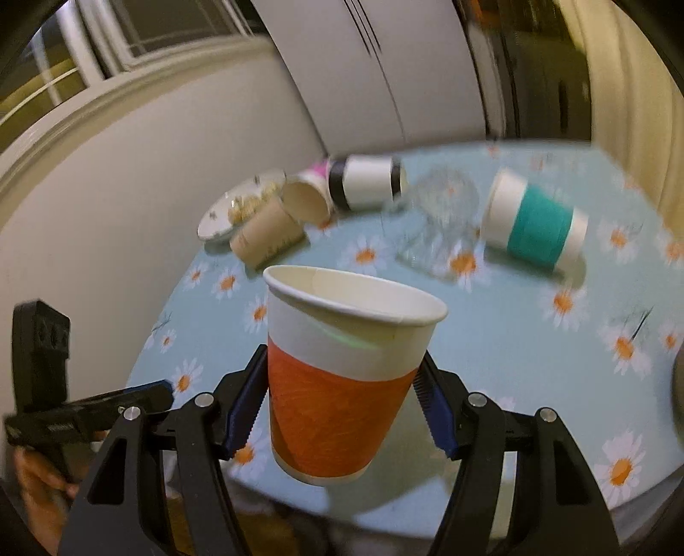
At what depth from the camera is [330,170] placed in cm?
30.9

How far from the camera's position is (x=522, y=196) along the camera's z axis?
16.6 centimetres

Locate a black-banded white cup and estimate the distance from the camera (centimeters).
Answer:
(368, 182), 29.9 centimeters

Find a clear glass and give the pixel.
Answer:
(445,214)

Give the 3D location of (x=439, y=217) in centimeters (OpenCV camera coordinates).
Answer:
(10.0, -6.6, 24.1)

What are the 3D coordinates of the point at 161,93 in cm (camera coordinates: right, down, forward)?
(-57.8, -62.2, 53.2)

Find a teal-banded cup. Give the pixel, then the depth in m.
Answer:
[535,223], 0.161 m

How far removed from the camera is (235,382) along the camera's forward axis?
0.286 ft

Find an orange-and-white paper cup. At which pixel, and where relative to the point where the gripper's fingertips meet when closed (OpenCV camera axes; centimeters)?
[342,385], offset (0.0, -0.6, -5.4)

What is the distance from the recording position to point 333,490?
143 mm

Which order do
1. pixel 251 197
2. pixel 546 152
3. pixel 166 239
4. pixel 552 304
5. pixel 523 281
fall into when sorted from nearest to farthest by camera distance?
1. pixel 552 304
2. pixel 523 281
3. pixel 546 152
4. pixel 251 197
5. pixel 166 239

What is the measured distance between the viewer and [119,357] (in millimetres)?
477

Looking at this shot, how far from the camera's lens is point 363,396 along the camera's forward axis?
77mm

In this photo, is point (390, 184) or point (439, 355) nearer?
point (439, 355)

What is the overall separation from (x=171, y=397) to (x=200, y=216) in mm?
766

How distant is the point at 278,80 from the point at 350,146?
24.51 inches

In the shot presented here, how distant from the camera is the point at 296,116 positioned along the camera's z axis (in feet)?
4.147

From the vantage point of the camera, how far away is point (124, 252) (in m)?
0.512

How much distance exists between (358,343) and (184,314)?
1.223 feet

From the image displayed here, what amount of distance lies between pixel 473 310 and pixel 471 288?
2.4 centimetres

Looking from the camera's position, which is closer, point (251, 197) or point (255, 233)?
point (255, 233)
